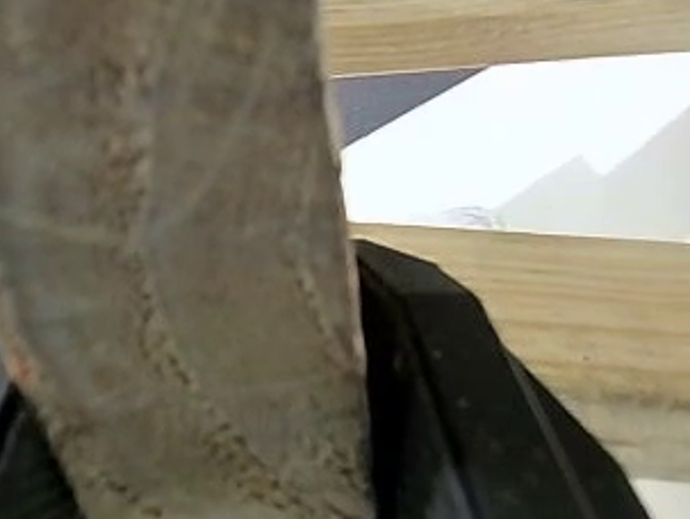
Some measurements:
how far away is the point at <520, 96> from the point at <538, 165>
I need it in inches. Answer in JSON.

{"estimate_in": 2.3}

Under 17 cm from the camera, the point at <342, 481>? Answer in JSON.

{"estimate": true}

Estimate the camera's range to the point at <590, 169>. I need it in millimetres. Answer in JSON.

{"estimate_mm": 310}

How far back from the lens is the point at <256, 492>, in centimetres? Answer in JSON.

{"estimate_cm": 7.0}

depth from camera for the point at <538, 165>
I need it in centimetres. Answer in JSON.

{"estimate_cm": 33.2}

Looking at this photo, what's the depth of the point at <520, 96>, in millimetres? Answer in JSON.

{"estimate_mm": 372}

